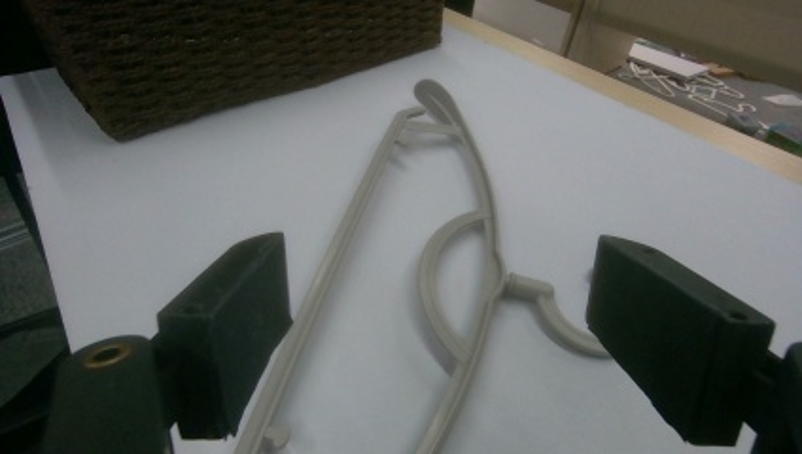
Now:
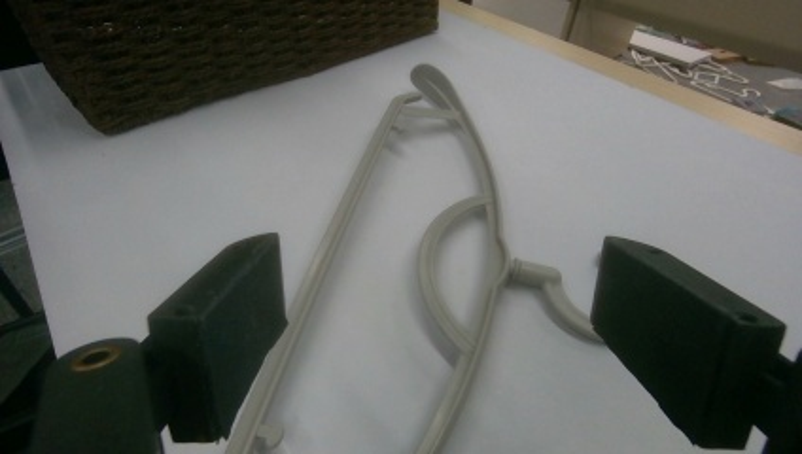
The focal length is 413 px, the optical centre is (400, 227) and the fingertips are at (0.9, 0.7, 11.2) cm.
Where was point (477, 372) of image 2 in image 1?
[473, 380]
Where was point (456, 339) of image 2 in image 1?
[453, 349]
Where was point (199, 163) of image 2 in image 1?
[208, 171]
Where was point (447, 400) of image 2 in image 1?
[444, 406]
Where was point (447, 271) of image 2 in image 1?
[445, 283]
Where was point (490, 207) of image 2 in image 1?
[488, 222]
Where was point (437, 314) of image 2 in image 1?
[436, 325]
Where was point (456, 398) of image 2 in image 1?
[453, 405]
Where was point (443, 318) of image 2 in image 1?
[441, 329]
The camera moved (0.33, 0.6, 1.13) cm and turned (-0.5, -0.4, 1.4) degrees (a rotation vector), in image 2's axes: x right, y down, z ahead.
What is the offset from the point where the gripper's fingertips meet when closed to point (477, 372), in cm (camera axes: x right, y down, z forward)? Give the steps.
Same point in image 1: (473, 380)
Lens distortion: small
With the camera's turn undone = (473, 380) rotated by (0.5, 0.4, -1.4) degrees = (479, 374)
Parallax in x = 479 - 477 = 2 px, too small to triangulate
Depth ~ 19.9 cm
Right of the camera = (x - centre x) * depth / focal length = (477 - 400) * 19.9 / 413 = 3.7 cm
Down from the camera = (y - centre y) * depth / focal length = (372 - 227) * 19.9 / 413 = 7.0 cm
From the fingertips = (right, down, depth) - fingertips = (3.7, 7.0, 19.9) - (0.9, 0.7, 11.2) = (2.8, 6.3, 8.7) cm
Between the fingers? no
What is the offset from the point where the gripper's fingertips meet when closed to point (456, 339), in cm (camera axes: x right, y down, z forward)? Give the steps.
Same point in image 1: (453, 349)
Lens distortion: small
With the camera's turn undone = (453, 349) rotated by (0.5, 0.4, -1.4) degrees = (459, 344)
Parallax in y = 344 - 339 = 5 px, too small to triangulate
Depth ~ 20.1 cm
Right of the camera = (x - centre x) * depth / focal length = (456 - 400) * 20.1 / 413 = 2.7 cm
Down from the camera = (y - centre y) * depth / focal length = (339 - 227) * 20.1 / 413 = 5.5 cm
From the fingertips = (right, down, depth) - fingertips = (2.7, 5.5, 20.1) - (0.9, 0.7, 11.2) = (1.8, 4.8, 8.9) cm
Between the fingers? no
